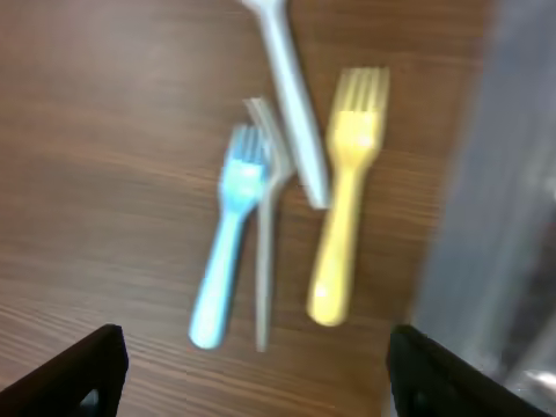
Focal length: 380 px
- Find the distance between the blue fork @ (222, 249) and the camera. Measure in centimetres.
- 24.4 cm
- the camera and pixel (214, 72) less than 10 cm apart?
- Nope
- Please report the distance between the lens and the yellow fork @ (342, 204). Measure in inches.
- 9.1 in
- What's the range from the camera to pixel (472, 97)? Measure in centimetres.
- 21.3 cm
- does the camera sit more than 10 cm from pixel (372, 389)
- Yep
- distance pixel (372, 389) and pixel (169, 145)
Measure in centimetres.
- 21.7 cm
